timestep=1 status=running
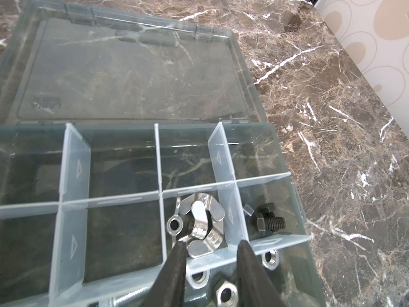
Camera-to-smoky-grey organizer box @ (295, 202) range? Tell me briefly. Looks like 19.4 cm.
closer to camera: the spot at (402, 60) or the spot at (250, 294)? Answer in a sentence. I'd say the spot at (250, 294).
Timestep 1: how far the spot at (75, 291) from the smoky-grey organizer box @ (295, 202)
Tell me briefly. approx 22.1 cm
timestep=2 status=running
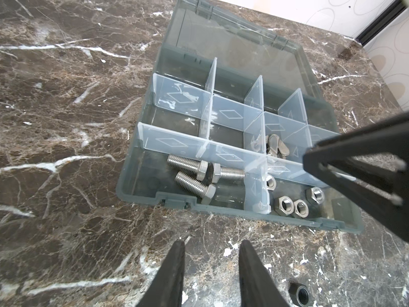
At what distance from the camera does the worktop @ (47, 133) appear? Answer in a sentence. Its depth is about 20.4 cm.
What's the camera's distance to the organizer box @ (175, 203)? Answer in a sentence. The camera is 16.9 cm from the organizer box @ (175, 203).
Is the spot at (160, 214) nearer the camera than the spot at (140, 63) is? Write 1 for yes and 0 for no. 1
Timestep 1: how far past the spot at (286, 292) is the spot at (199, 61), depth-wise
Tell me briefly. 8.7 cm farther.
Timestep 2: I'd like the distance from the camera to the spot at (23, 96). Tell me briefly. Around 21.2 cm.
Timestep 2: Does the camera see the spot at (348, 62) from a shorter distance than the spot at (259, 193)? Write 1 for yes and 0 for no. 0
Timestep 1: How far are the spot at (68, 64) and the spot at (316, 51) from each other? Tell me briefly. Somewhere around 48.4 cm.
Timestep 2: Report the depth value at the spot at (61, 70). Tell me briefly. Roughly 23.6 cm from the viewpoint.
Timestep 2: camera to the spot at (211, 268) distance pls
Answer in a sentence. I'd say 19.7 cm.
